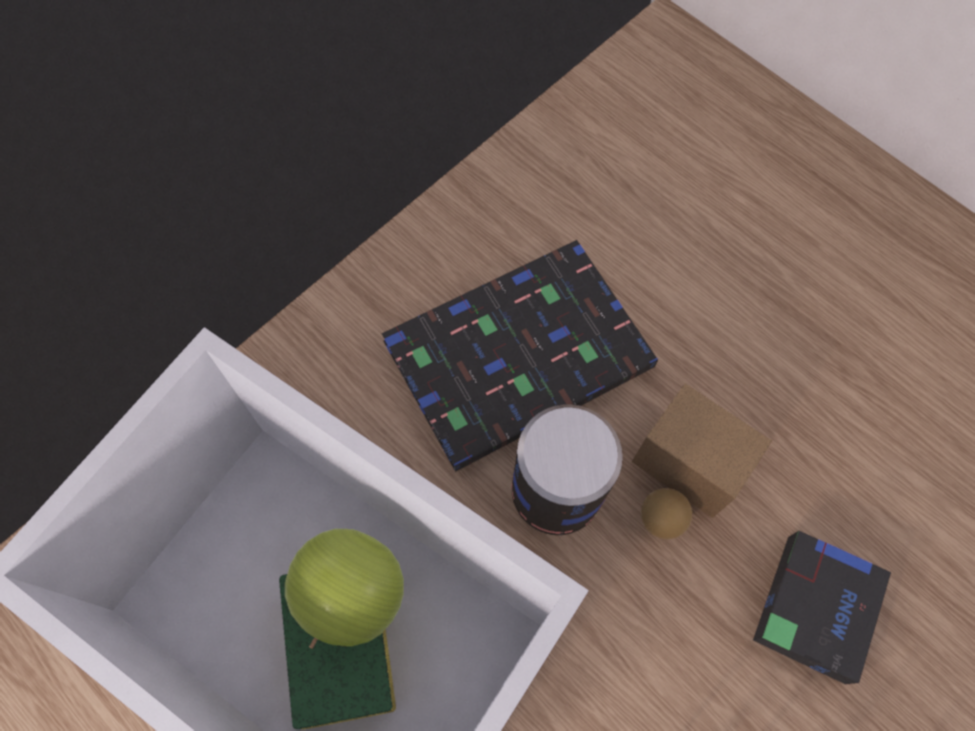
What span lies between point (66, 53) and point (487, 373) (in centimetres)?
139.3

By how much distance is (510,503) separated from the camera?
70.1 centimetres

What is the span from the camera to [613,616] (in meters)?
0.67

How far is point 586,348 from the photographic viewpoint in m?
0.74

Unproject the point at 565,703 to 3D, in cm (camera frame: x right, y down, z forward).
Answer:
(5.8, 25.3, 64.4)

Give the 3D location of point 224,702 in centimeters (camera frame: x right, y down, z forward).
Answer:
(-19.1, 24.4, 62.4)

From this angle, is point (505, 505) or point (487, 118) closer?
point (505, 505)

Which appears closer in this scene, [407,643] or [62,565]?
[62,565]

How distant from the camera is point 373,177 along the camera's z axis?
5.168ft

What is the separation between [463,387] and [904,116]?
0.48m

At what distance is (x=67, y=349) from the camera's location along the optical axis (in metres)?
1.43

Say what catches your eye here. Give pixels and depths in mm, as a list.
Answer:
- can [565,468]: 600 mm
- ball [666,513]: 661 mm

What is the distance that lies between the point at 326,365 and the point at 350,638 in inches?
10.27

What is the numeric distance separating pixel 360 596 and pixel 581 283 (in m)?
0.35

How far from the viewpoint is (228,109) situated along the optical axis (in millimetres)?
1628

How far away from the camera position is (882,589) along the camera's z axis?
65.3 cm

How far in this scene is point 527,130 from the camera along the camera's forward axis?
33.27 inches

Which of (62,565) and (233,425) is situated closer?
(62,565)
